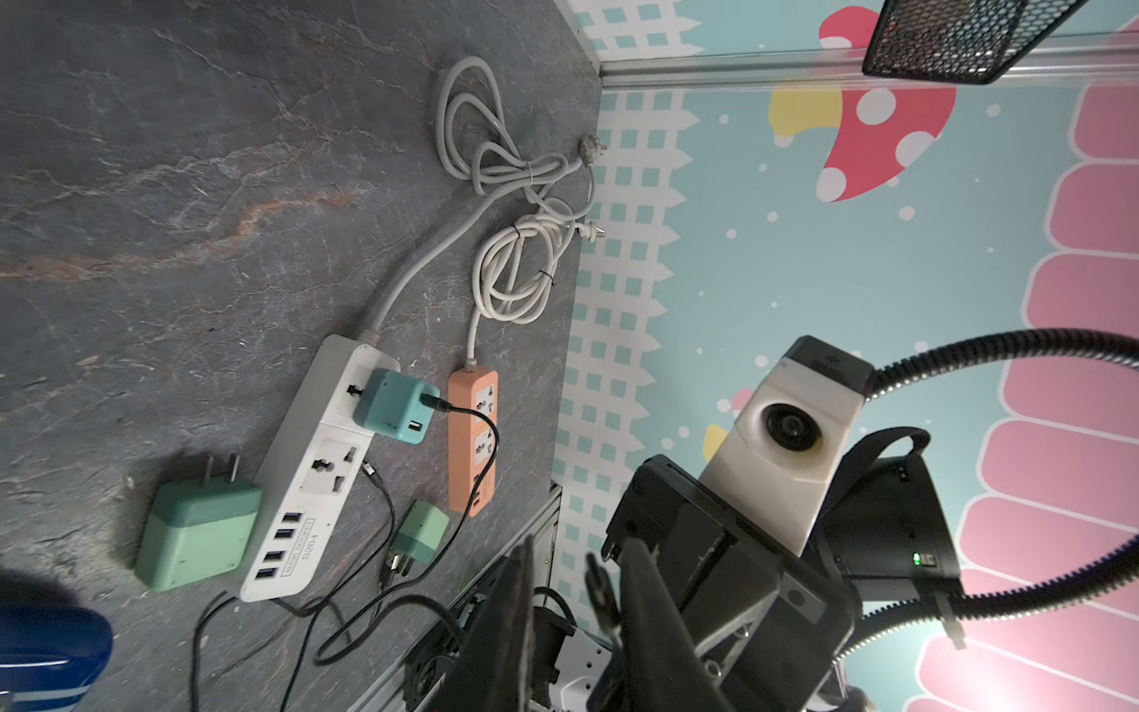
Estimate the plugged-in teal adapter at (393, 413)'s real width, not how big it looks in the image. Tell me briefly.
=> My estimate is 5.2 cm.
The plugged-in teal adapter at (393, 413) to the white power strip at (310, 466), how far? Tell me briefly.
=> It's about 5.8 cm.
Estimate the camera's range to the white power strip. Tell me briefly.
=> Maybe 25.6 cm.
